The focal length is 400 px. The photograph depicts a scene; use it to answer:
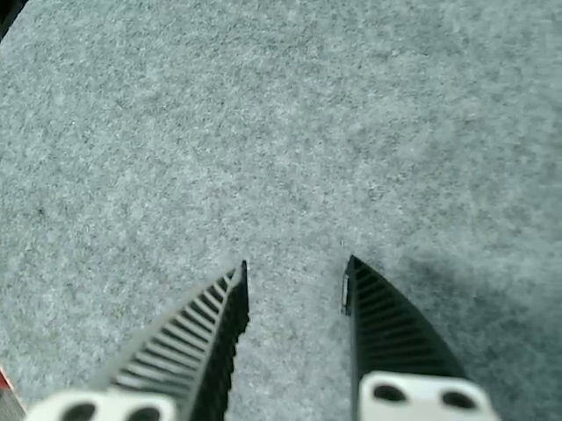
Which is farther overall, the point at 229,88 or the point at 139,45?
the point at 139,45

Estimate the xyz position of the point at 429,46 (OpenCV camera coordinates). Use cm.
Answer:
(6.6, -7.2, 17.5)

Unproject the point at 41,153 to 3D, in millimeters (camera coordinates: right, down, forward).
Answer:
(-154, -38, 259)

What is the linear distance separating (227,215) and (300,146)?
48mm

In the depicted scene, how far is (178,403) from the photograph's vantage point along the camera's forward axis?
74 millimetres

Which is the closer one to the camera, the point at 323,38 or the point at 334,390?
the point at 334,390

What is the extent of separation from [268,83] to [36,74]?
19.3 cm

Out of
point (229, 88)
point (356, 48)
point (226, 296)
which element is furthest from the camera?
point (229, 88)

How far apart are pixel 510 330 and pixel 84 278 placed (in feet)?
0.650

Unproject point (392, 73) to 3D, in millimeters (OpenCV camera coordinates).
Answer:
(51, -62, 178)

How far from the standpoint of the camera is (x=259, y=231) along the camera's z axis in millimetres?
181

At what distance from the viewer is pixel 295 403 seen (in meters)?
0.153

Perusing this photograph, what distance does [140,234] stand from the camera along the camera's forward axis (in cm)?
20.7

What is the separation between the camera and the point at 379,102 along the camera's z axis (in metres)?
0.177

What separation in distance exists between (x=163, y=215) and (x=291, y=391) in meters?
0.106

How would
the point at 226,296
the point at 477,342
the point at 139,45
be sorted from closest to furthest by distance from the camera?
the point at 226,296 < the point at 477,342 < the point at 139,45

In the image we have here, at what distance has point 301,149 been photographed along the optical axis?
0.185m

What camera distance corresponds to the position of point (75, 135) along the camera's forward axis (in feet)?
0.823

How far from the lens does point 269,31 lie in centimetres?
21.4

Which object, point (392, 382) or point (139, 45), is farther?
point (139, 45)

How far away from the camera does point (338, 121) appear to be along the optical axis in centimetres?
18.2

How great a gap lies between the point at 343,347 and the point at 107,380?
0.309ft

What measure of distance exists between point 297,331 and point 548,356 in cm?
8.6
